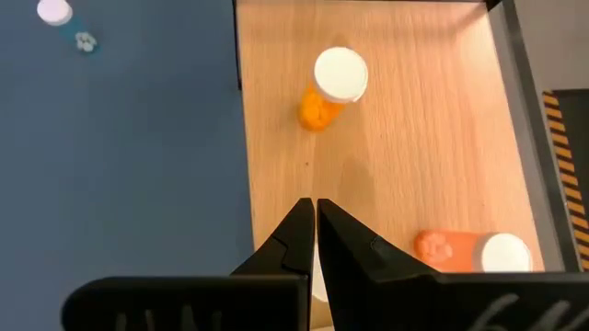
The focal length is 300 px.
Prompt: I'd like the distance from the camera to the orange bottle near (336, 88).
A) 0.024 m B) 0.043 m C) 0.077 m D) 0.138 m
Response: D

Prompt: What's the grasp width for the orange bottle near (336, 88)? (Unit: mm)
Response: 22 mm

